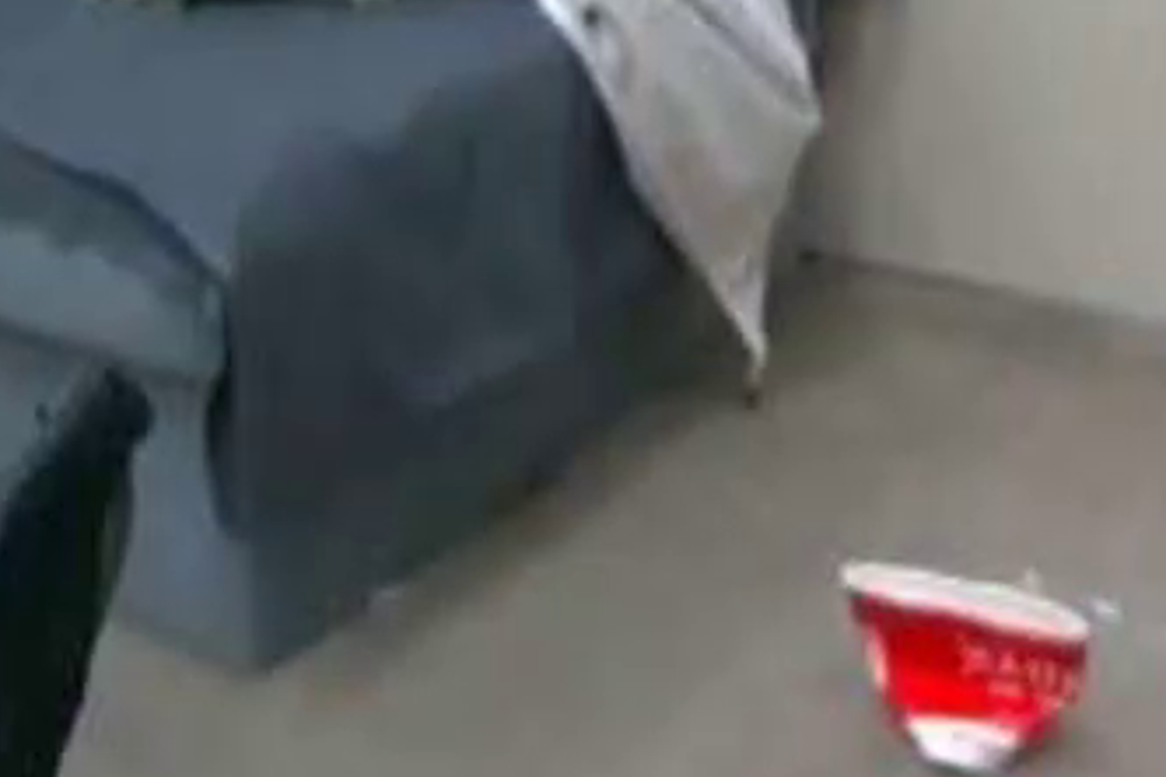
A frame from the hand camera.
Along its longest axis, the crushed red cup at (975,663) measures 128 millimetres.
